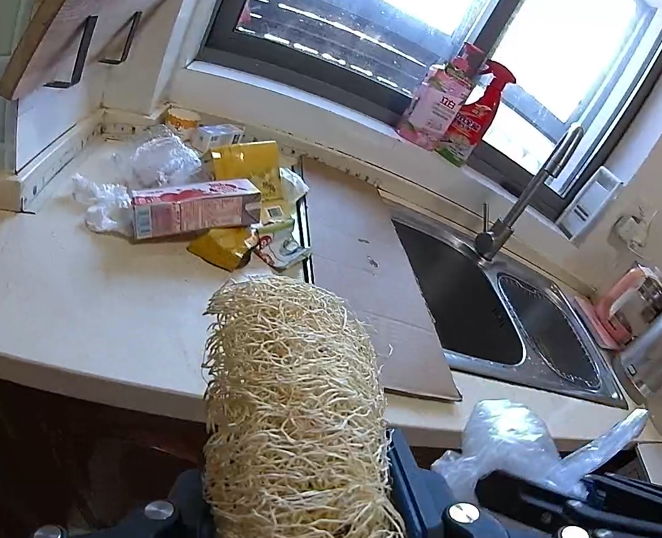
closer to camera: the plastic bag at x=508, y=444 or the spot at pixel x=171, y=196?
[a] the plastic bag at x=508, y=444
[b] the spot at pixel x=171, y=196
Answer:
a
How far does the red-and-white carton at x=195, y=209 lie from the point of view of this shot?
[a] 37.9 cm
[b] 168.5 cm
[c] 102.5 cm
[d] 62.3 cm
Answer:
a
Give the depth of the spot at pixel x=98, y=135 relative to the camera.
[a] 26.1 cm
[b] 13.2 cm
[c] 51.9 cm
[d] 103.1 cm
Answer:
c
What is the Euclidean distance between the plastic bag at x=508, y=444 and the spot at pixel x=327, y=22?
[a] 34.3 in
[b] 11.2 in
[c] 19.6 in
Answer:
a
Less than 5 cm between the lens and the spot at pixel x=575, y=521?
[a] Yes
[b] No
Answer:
b
